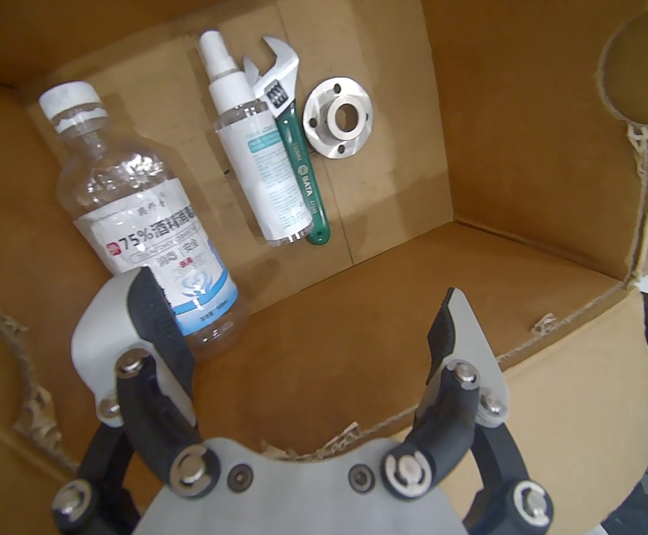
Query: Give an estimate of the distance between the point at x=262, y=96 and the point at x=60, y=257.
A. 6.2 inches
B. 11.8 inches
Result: A
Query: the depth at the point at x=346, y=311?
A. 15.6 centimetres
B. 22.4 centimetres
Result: B
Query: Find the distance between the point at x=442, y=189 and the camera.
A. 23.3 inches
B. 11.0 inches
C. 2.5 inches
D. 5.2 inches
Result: B
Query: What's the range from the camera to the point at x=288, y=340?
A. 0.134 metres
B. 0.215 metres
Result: B
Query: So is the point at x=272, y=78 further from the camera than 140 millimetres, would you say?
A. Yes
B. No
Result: A
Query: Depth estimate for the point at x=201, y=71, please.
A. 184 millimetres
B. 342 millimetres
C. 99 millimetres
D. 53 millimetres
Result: A
